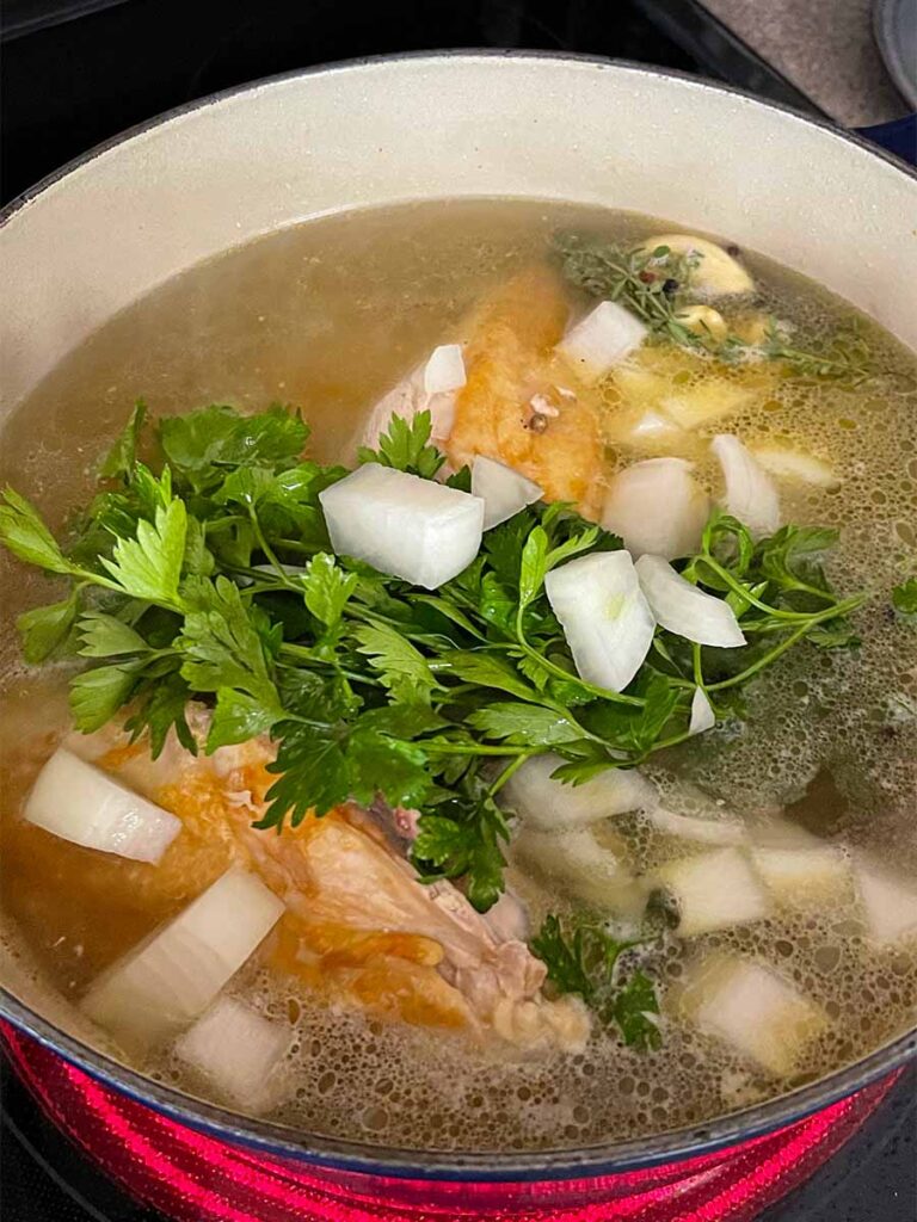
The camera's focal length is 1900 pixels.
will need to grip the parsley leaf near x=465, y=844, how wide is it
Answer:
Around 0.030 metres.
Guess the length of the white onion piece near x=184, y=963.
Answer:
Around 0.051 metres.
